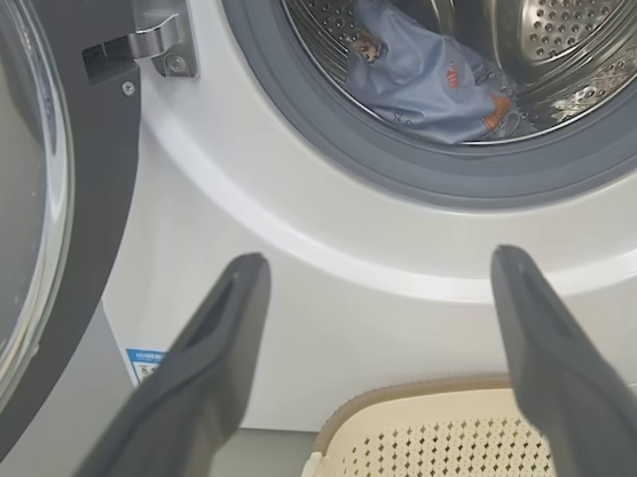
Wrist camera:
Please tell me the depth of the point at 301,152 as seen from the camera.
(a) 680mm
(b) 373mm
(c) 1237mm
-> (b)
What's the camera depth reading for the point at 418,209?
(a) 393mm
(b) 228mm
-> (a)
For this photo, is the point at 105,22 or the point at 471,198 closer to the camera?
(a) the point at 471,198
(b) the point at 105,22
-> (b)
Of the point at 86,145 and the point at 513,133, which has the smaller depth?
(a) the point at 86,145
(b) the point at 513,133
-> (a)
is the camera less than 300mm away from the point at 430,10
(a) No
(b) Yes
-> (a)
